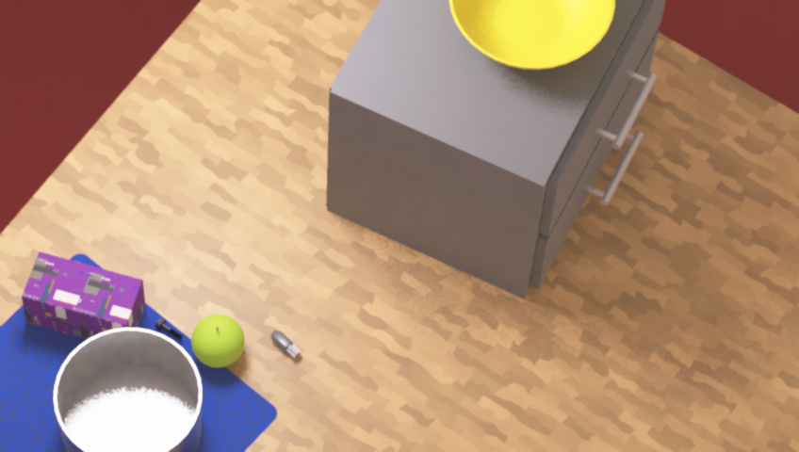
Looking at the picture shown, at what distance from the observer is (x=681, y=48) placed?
350.9cm

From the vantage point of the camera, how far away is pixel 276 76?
3.468m

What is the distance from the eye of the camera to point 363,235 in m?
3.367

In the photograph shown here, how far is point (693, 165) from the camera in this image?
3.430m

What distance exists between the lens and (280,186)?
339.5 cm

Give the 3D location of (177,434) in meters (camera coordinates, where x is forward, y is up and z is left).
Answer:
(3.231, -0.246, 0.262)

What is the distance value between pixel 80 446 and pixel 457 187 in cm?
52.6

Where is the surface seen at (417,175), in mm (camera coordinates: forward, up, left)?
(3196, 59, -21)

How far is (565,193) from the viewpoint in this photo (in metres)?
3.190

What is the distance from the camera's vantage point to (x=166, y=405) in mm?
3248

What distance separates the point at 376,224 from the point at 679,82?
0.446 meters

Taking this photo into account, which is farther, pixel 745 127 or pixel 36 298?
pixel 745 127

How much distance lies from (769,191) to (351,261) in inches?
20.91

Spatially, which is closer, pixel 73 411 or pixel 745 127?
pixel 73 411

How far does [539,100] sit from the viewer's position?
313.1cm

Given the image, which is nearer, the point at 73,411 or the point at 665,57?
the point at 73,411

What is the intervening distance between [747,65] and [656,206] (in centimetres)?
121.2
